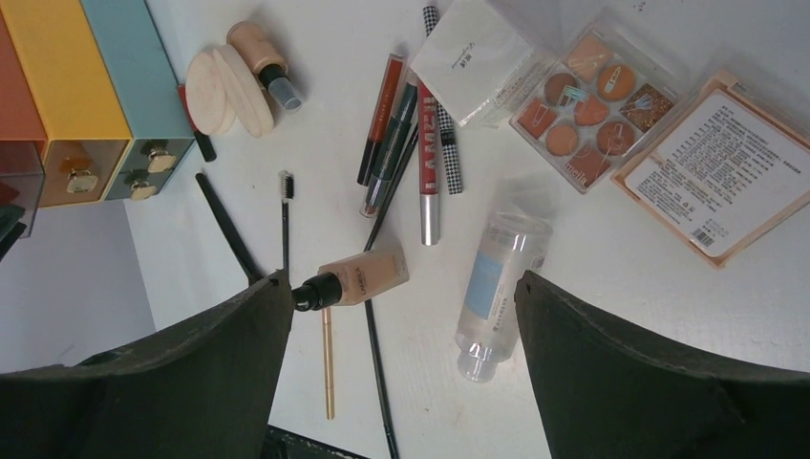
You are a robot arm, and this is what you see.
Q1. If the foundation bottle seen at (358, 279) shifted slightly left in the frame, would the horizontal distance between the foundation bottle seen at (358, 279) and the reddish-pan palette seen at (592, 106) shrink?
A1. no

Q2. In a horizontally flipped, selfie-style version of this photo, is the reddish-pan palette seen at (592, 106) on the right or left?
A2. left

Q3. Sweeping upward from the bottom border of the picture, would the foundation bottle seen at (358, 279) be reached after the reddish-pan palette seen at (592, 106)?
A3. no

